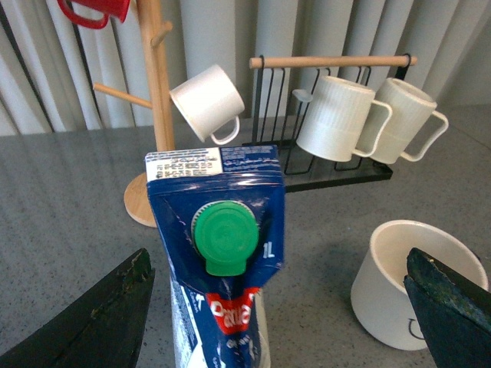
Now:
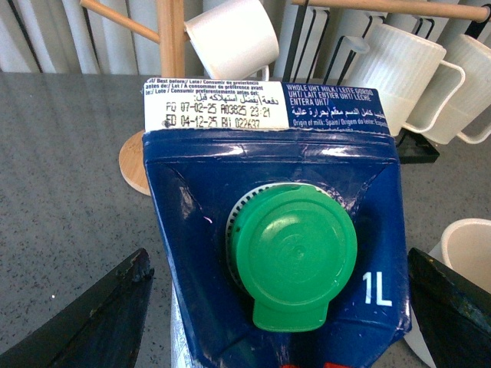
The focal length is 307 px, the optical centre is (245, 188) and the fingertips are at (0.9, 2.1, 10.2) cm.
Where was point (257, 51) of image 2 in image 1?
[225, 108]
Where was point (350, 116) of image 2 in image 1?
[256, 162]
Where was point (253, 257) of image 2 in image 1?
[203, 239]
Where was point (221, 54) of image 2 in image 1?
[198, 113]
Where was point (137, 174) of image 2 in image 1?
[140, 209]
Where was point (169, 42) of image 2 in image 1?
[158, 107]
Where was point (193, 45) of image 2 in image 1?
[177, 107]
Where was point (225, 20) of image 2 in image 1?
[199, 89]
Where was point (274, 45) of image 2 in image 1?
[239, 103]
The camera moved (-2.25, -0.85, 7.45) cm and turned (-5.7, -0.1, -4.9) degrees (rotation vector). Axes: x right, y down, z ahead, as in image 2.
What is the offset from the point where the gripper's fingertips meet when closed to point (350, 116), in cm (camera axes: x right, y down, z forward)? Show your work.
Same point in image 1: (256, 162)
Lens distortion: small
Corrected for the turn = (256, 162) rotated by (5.7, 0.1, 4.9) degrees = (260, 132)
Parallax in x = 260 - 350 = -90 px
Pixels from centre = 260 - 245 = 15 px
Depth = (focal length * move right - pixels from centre * move ahead) / parallax = (307 * (-2.25) - 15 * 7.45) / (-90) = (-690.75 - 111.75) / (-90) = -802.5 / (-90) = 8.9 cm
Right of the camera = (x - centre x) * depth / focal length = (350 - 245) * 8.9 / 307 = 3.0 cm
Down from the camera = (y - centre y) * depth / focal length = (116 - 188) * 8.9 / 307 = -2.1 cm
Offset = (right, down, depth) - fingertips = (3.0, -2.1, 8.9) - (0.9, 2.1, 10.2) = (2.1, -4.2, -1.3) cm
Between the fingers? no
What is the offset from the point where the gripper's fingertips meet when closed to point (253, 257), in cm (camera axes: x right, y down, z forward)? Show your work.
Same point in image 1: (203, 239)
Lens distortion: small
Corrected for the turn = (203, 239) rotated by (5.7, 0.1, 4.9) degrees = (201, 204)
Parallax in y = 204 - 257 = -53 px
Pixels from centre = 204 - 188 = 16 px
Depth = (focal length * move down - pixels from centre * move ahead) / parallax = (307 * (-0.85) - 16 * 7.45) / (-53) = (-260.95 - 119.2) / (-53) = -380.15 / (-53) = 7.2 cm
Right of the camera = (x - centre x) * depth / focal length = (253 - 245) * 7.2 / 307 = 0.2 cm
Down from the camera = (y - centre y) * depth / focal length = (257 - 188) * 7.2 / 307 = 1.6 cm
Offset = (right, down, depth) - fingertips = (0.2, 1.6, 7.2) - (0.9, 2.1, 10.2) = (-0.7, -0.5, -3.0) cm
Between the fingers? no
